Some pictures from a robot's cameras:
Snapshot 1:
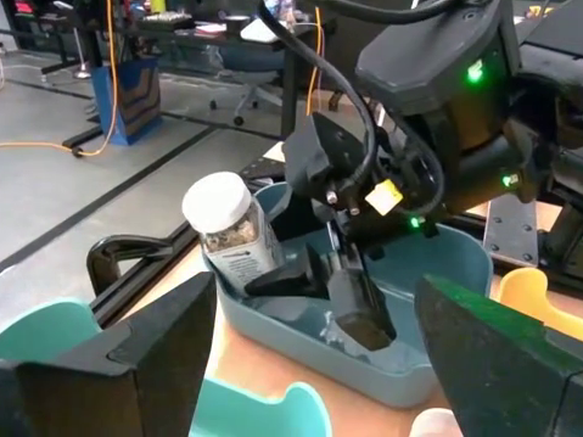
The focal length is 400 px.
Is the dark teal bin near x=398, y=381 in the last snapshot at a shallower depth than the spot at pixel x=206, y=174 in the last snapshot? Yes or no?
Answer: yes
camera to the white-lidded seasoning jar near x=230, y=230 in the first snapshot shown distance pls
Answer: 25.2 centimetres
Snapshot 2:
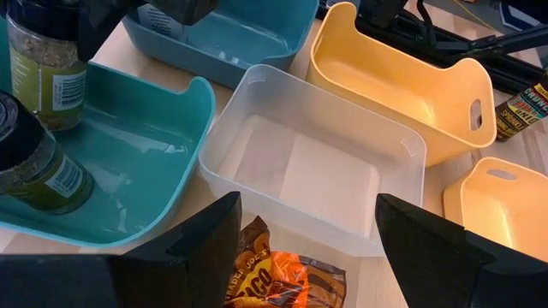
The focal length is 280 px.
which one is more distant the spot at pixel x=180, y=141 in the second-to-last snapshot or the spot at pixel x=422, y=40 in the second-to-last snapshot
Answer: the spot at pixel x=180, y=141 in the second-to-last snapshot
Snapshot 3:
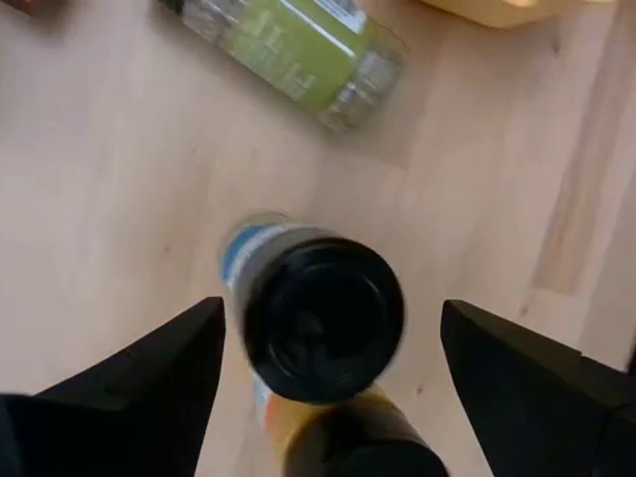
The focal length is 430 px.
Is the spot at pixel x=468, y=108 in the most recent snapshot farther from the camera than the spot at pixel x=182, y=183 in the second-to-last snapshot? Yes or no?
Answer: yes
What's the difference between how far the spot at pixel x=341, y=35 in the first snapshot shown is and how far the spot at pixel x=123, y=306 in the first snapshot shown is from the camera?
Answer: 180.1 centimetres
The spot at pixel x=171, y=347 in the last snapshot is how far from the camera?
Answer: 7.2 centimetres
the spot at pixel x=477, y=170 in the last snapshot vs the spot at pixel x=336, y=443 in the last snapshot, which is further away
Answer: the spot at pixel x=477, y=170 in the last snapshot
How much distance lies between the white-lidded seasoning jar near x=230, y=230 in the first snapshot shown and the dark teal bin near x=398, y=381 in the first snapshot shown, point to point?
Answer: 14.1 centimetres
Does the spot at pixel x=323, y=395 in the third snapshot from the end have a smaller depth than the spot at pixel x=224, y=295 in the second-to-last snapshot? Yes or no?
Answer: no
